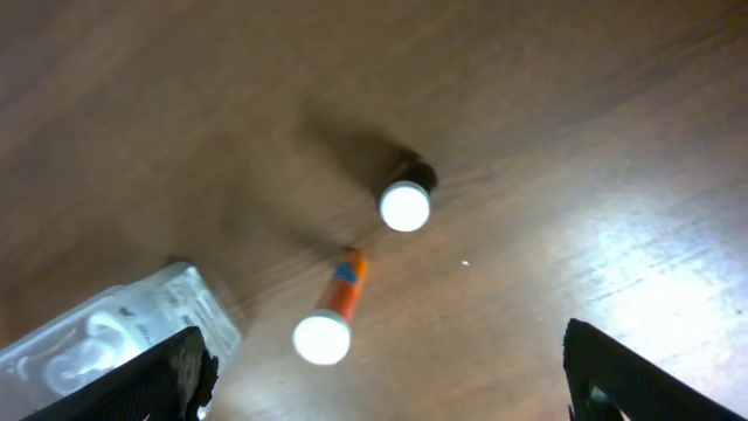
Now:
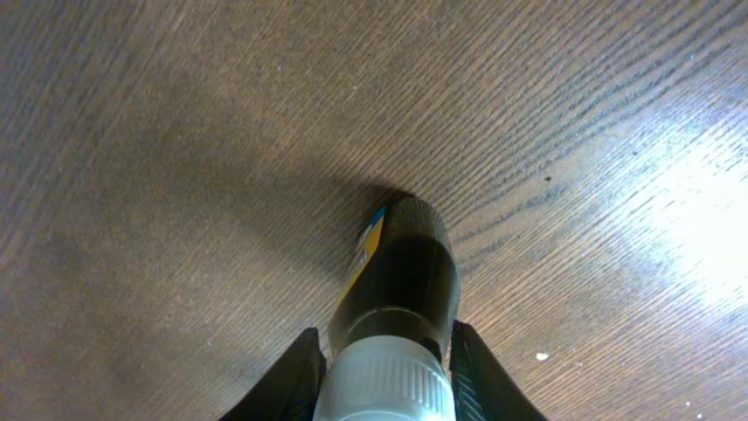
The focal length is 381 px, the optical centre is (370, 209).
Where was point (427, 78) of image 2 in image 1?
[445, 105]
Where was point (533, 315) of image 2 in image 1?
[466, 238]
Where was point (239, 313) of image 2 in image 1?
[312, 200]
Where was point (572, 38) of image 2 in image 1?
[514, 105]
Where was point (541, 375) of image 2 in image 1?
[463, 275]
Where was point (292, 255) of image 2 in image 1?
[353, 175]
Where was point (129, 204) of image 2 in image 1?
[275, 125]
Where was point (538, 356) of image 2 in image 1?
[463, 262]
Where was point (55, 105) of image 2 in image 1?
[257, 65]
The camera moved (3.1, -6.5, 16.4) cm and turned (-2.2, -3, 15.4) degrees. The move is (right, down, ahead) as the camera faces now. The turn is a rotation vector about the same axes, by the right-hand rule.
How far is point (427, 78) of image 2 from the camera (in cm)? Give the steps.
Same point in image 1: (445, 105)
Lens distortion: small
Corrected for the turn = (445, 105) rotated by (2.2, 3, -15.4) degrees = (434, 69)
Parallax in y = 69 − 78 = -9 px, too small to triangulate
Estimated depth ≈ 15.6 cm
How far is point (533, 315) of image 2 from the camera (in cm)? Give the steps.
Same point in image 1: (466, 238)
Lens distortion: small
Corrected for the turn = (466, 238) rotated by (2.2, 3, -15.4) degrees = (490, 194)
Parallax in y = 194 − 315 = -121 px
Pixels from centre = 194 − 209 = -15 px
Depth = (focal length × move down − pixels from centre × move ahead) ÷ parallax = (381 × (-6.5) − (-15) × 16.4) ÷ (-121) = (-2476.5 − (-246)) ÷ (-121) = -2230.5 ÷ (-121) = 18.4 cm
